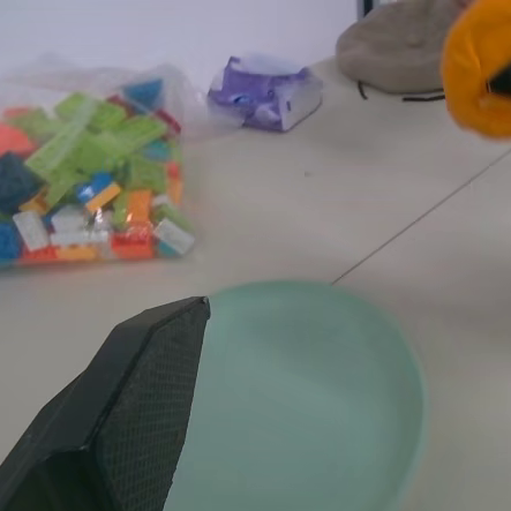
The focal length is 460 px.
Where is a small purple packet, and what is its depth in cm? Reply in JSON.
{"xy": [267, 94], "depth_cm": 55.7}
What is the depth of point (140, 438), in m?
0.067
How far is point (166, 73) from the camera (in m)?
0.510
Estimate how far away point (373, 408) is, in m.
0.263
